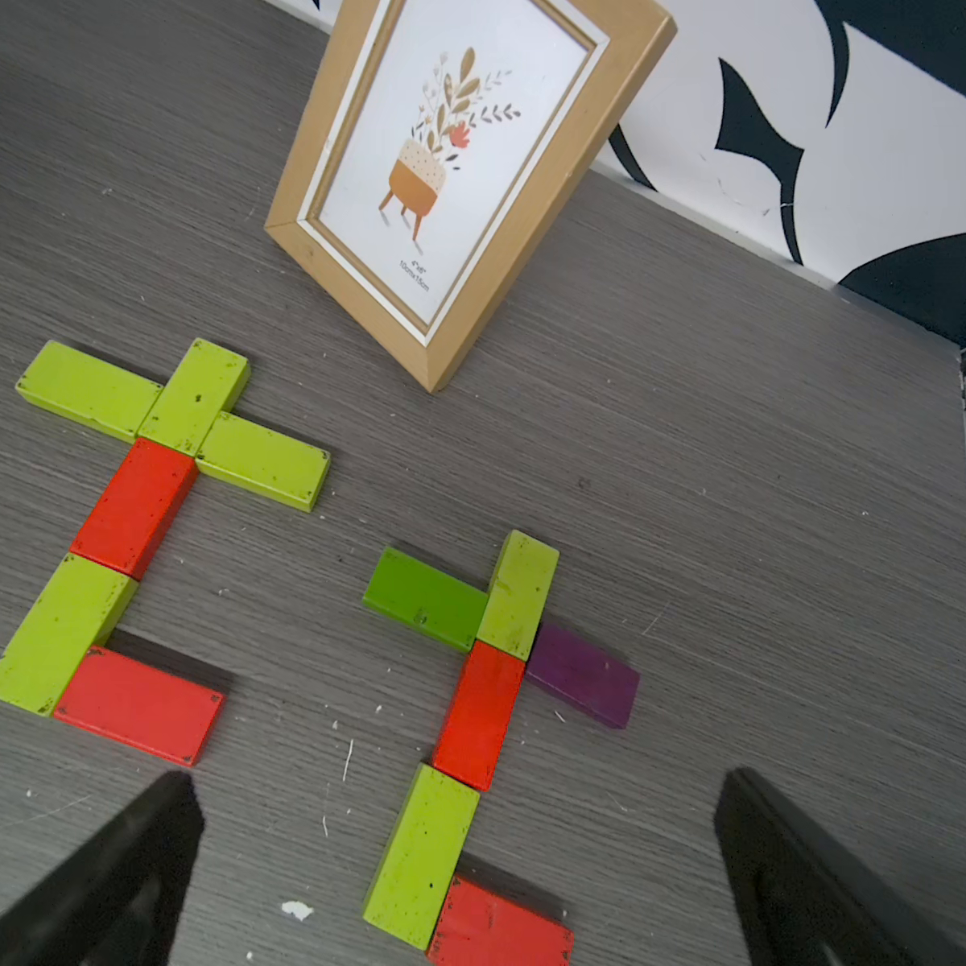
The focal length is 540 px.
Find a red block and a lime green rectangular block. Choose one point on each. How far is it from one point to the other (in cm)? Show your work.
Red block: pixel (129, 702), depth ≈ 23.0 cm
Lime green rectangular block: pixel (413, 877), depth ≈ 23.1 cm
Gap across the image ≈ 14.0 cm
Depth gap = 23.1 − 23.0 = 0.1 cm
Distance = √(gap across the image² + depth gap²) = √(14.0² + 0.1²) = 14.0 cm
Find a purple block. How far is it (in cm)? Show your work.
Position in the image: (574, 669)
Opposite edges: (533, 645), (633, 704)
Apparent size = √((633 − 533)² + (704 − 645)²) = 116 px
Actual size ≈ 5.9 cm
Depth = focal length × actual size / apparent size = 540 × 5.9 / 116 = 27.5 cm
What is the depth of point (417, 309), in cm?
30.3
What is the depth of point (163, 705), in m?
0.232
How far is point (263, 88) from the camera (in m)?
0.391
